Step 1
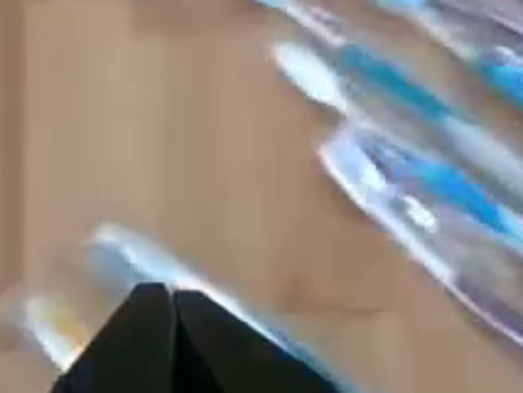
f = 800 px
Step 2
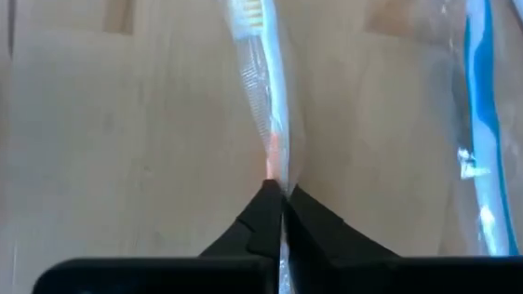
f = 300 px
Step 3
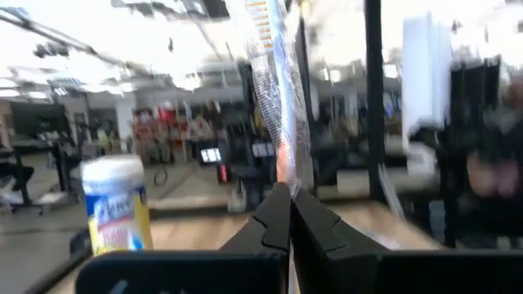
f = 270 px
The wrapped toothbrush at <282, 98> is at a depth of 4.7 inches.
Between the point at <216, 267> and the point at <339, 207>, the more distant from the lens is the point at <339, 207>.
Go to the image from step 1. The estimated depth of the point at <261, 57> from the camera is 14.2 inches.
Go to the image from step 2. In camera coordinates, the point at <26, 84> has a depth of 5.0 inches.
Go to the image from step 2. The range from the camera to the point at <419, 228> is 5.9 inches.
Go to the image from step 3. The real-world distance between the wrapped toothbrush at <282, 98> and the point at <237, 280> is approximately 3.7 inches.
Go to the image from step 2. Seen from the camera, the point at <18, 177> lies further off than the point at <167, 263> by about 3.6 inches.
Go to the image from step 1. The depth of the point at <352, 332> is 11.6 inches.
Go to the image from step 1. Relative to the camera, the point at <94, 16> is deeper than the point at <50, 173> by 1.9 inches.
